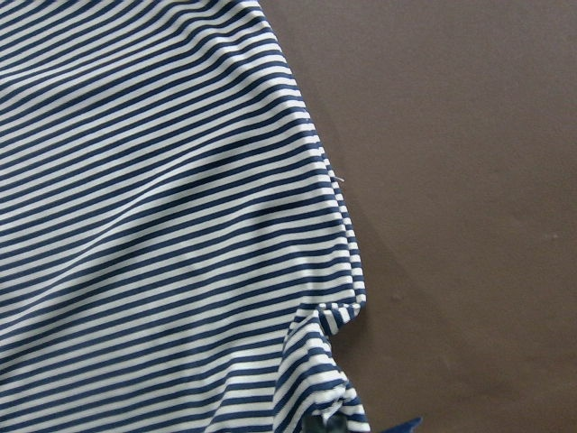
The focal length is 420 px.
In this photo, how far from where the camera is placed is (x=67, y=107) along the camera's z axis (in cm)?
22.9

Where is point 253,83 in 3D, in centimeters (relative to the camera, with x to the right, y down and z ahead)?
(-1.8, -6.7, 21.3)

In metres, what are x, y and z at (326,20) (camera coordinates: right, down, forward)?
(0.019, -0.100, 0.213)

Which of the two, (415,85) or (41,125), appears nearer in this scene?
(415,85)

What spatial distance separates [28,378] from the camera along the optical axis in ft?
0.729

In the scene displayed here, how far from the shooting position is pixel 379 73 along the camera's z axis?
0.206m

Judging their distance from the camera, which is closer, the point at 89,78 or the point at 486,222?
the point at 486,222

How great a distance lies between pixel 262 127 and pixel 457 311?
5.07 inches

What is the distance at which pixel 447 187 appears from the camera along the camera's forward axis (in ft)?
0.648

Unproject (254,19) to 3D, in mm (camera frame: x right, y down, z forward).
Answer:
(-18, -101, 216)

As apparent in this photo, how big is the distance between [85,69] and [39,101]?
0.032 m

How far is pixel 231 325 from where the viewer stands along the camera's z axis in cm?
20.7

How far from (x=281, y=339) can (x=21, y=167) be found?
6.77 inches

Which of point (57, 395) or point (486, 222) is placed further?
point (57, 395)

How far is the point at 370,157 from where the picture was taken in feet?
0.671

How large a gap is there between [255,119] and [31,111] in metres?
0.128

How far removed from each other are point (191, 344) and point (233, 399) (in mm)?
34

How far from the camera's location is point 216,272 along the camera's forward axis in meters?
0.210

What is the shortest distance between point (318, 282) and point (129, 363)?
0.107m

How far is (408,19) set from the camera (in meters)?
0.206

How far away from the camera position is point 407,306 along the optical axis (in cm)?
19.7
